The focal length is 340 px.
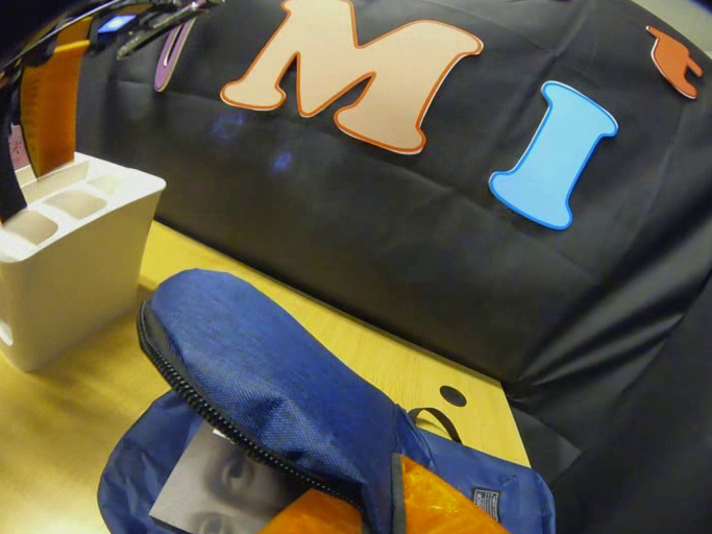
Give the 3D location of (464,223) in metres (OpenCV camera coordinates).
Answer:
(0.178, -0.086, 0.537)

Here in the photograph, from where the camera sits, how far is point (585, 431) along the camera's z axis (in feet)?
1.936

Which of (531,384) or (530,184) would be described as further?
(531,384)

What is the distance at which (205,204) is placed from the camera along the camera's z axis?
621 millimetres

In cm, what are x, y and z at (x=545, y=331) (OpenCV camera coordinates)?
(36.1, 12.9, 55.7)

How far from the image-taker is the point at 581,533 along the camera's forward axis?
38.8 centimetres

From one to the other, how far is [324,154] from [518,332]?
506 mm

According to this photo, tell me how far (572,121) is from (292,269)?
0.599 m

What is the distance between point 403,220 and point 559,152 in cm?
30.7

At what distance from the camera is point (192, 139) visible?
57.9 centimetres

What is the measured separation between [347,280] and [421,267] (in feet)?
0.445

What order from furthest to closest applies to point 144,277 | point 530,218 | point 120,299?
point 530,218 → point 144,277 → point 120,299

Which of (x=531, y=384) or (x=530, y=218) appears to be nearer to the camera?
(x=530, y=218)

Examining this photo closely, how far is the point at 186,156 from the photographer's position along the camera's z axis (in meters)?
0.595

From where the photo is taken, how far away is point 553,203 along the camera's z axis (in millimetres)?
493

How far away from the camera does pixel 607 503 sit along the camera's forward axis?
1.304 ft

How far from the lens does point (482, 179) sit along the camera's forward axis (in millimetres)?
510
